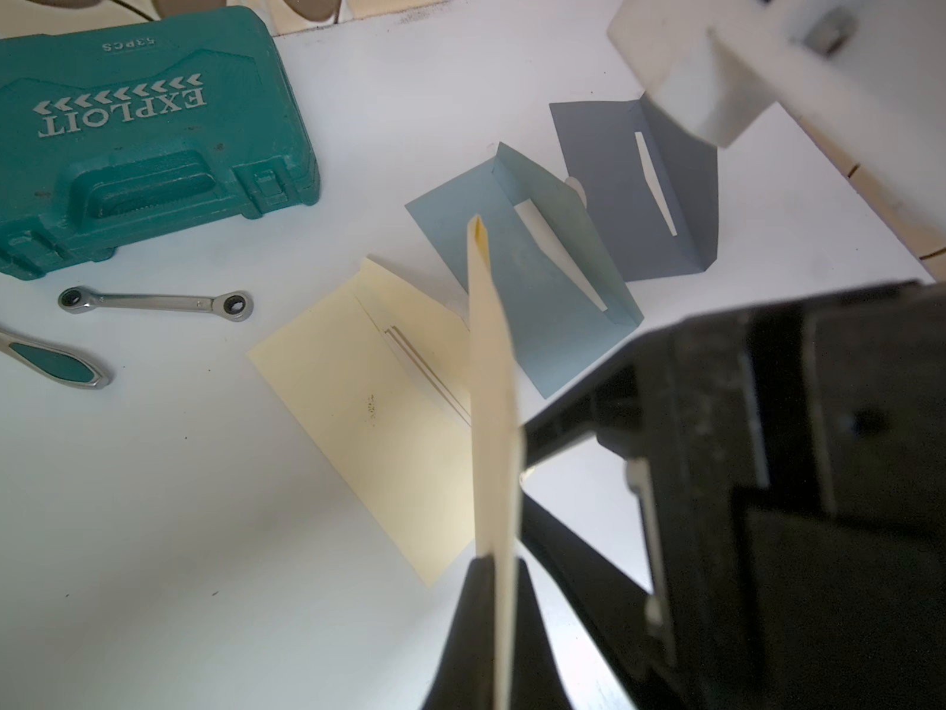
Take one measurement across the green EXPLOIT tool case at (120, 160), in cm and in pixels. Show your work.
Real size ≈ 17.6 cm
Edges: (86, 32), (141, 239)
Size in pixels = sqrt((141 - 86)^2 + (239 - 32)^2) = 214 px
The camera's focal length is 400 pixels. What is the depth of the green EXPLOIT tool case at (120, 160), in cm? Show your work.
Depth = focal length * real size / size in pixels = 400 * 17.6 / 214 = 32.9 cm
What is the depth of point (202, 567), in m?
0.26
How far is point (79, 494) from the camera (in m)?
0.27
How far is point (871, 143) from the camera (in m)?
0.06
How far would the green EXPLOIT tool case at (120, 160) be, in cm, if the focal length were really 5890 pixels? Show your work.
Depth = focal length * real size / size in pixels = 5890 * 17.6 / 214 = 484.4 cm
